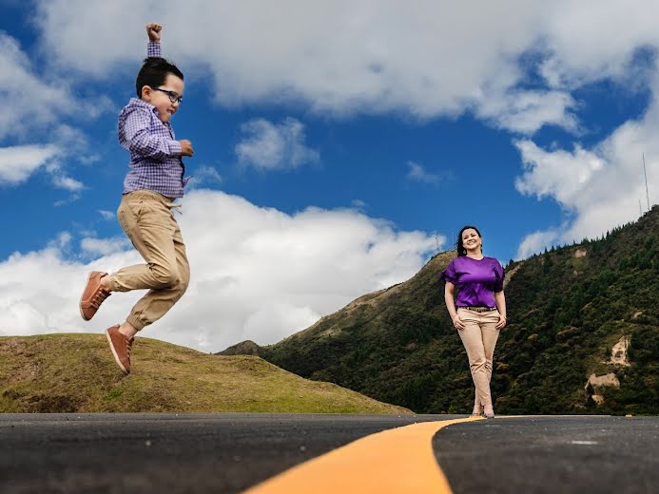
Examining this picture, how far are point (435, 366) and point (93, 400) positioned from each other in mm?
54875

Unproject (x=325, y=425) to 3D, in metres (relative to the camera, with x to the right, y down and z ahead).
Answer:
(-0.03, 1.19, 4.51)

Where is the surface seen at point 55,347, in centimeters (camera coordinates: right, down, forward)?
(-833, 305, 2003)

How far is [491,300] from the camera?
24.3 ft

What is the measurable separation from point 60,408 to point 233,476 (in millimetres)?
17012

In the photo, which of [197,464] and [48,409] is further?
[48,409]

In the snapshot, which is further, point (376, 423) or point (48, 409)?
point (48, 409)

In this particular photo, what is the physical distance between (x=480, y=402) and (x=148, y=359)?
1362cm

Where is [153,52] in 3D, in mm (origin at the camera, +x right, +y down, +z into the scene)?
(-1539, -1701, 5777)

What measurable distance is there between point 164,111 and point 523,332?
6296 centimetres

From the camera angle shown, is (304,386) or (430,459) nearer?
(430,459)

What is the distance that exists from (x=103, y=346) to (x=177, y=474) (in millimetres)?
19482

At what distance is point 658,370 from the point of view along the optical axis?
145 feet

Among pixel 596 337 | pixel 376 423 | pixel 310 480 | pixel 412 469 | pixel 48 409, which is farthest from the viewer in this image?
pixel 596 337

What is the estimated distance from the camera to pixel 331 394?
18.0 metres

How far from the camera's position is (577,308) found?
207 ft

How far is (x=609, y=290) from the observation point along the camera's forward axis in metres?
64.2

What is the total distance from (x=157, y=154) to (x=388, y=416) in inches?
179

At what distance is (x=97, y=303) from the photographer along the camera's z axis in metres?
5.40

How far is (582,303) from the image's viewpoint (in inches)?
2522

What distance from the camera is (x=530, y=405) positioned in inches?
1875

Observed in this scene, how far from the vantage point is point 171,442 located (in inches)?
95.1

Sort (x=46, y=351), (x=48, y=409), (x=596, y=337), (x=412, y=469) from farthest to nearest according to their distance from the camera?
(x=596, y=337), (x=46, y=351), (x=48, y=409), (x=412, y=469)
